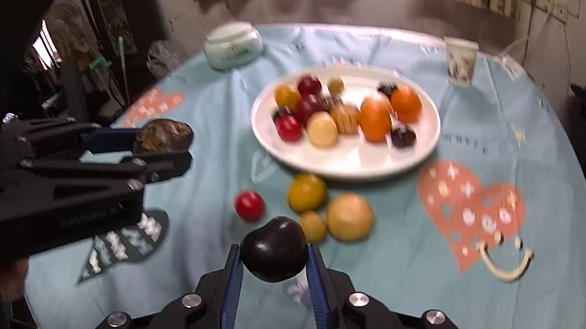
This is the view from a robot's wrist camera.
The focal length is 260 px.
The smooth dark purple fruit at (274,255) is how far from the camera in meters? Digits only.
Answer:
0.111
Planning a pinch grasp: is the smooth dark purple fruit at (274,255) narrower than the 0.017 meters finger gap? (yes/no)
Answer:
no
How wide must the gripper open to fit around the red fruit at (249,204) in meters? Digits only.
Answer:
0.036
